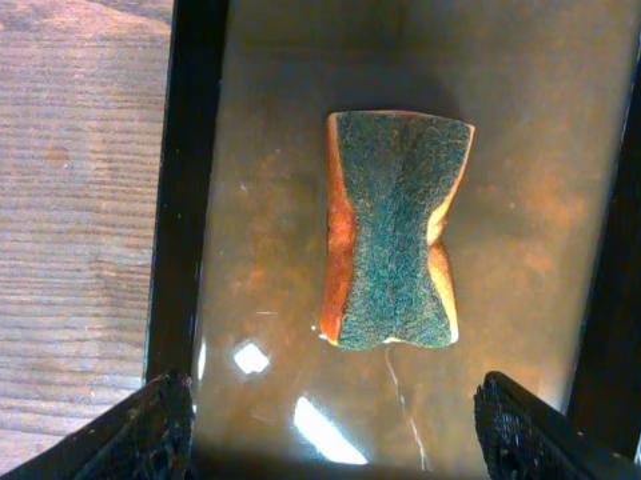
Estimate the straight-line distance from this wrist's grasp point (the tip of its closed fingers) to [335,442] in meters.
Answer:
0.122

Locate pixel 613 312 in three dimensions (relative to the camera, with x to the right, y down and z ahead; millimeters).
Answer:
(123, 31, 177)

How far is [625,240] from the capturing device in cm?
17.5

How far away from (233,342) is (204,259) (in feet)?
0.128

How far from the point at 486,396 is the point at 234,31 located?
163 millimetres

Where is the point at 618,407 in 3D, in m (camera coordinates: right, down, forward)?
(0.120, 0.068, 0.169)

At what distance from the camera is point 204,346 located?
0.638 feet

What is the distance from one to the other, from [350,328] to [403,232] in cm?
4.1

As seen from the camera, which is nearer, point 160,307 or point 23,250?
point 160,307

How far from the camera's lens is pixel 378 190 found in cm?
15.5

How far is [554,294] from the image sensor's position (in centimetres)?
19.1

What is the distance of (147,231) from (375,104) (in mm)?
112

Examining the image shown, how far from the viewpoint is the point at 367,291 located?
0.161 m

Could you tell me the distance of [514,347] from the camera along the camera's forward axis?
0.194 meters

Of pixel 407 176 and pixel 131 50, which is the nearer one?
pixel 407 176

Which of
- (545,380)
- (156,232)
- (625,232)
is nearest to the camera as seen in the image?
(156,232)

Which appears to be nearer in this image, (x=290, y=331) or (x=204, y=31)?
(x=204, y=31)

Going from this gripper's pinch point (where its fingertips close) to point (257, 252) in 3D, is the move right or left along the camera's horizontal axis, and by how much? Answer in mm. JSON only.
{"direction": "left", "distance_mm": 30}

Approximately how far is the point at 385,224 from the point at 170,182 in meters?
0.076

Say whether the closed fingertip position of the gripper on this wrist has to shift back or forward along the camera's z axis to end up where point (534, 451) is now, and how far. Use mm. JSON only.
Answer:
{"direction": "back", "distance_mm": 25}

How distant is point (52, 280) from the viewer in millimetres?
193

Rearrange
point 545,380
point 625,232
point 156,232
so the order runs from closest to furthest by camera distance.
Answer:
point 156,232 → point 625,232 → point 545,380

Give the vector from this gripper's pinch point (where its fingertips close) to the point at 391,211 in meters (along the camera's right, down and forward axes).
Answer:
(0.024, -0.044, 0.061)

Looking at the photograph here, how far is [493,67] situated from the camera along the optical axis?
179 millimetres

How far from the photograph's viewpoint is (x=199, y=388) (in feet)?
0.647

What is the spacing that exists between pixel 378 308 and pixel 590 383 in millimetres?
106

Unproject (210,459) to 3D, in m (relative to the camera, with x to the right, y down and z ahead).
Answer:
(-0.051, 0.102, 0.202)
